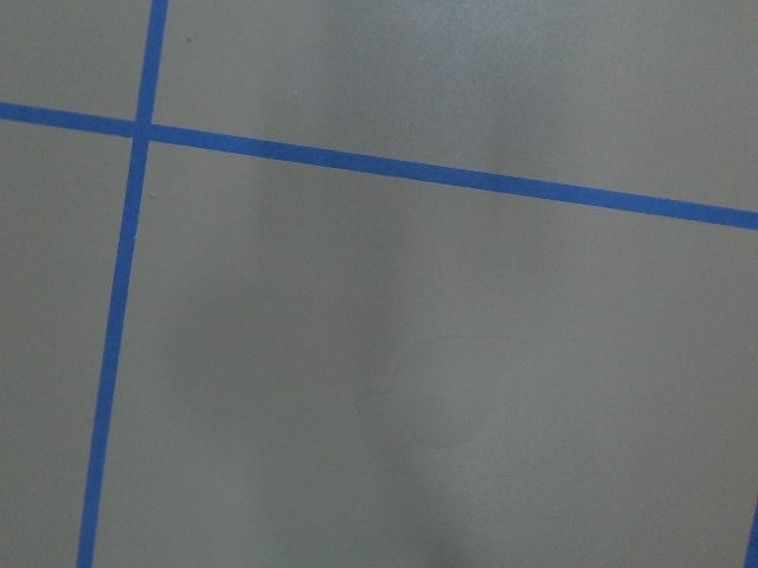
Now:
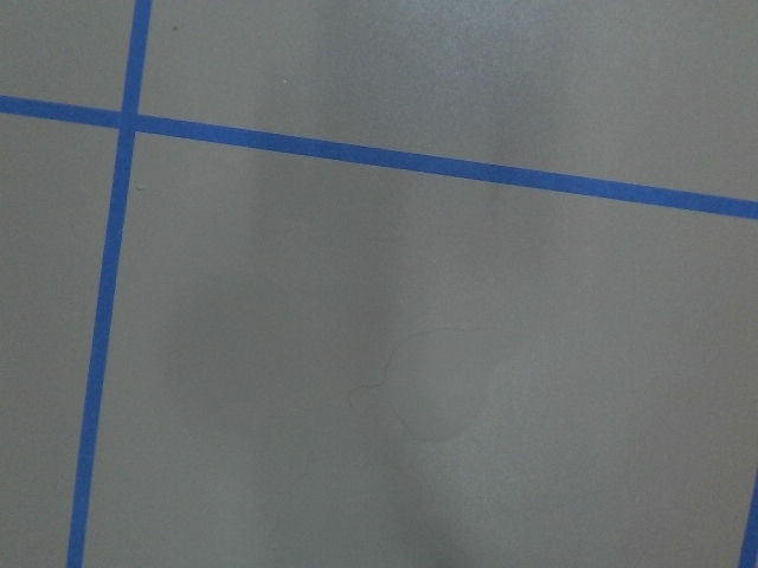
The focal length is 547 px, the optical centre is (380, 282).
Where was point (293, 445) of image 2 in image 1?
[301, 450]
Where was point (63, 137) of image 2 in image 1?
[78, 146]
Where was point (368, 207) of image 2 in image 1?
[377, 216]
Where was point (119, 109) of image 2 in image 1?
[133, 119]
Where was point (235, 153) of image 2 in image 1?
[246, 162]
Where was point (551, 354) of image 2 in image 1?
[557, 362]
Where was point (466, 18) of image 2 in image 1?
[474, 31]
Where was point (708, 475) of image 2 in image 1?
[713, 483]
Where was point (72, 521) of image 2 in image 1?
[83, 523]
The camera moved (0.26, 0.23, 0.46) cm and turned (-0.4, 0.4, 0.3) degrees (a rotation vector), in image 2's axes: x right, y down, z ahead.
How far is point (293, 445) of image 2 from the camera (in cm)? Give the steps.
Match in image 1: (301, 450)
Lens distortion: small
Corrected for the turn = (301, 450) rotated by (0.4, -0.4, -0.3) degrees = (298, 446)
Disparity in x = 298 − 293 = 5 px, too small to triangulate
Depth by eye ≈ 32.8 cm
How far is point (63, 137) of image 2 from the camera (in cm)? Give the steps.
Match in image 1: (78, 146)
Lens distortion: small
Corrected for the turn = (78, 146) rotated by (0.4, -0.4, -0.3) degrees = (72, 143)
Disparity in x = 72 − 63 = 9 px, too small to triangulate
Depth by eye ≈ 32.2 cm
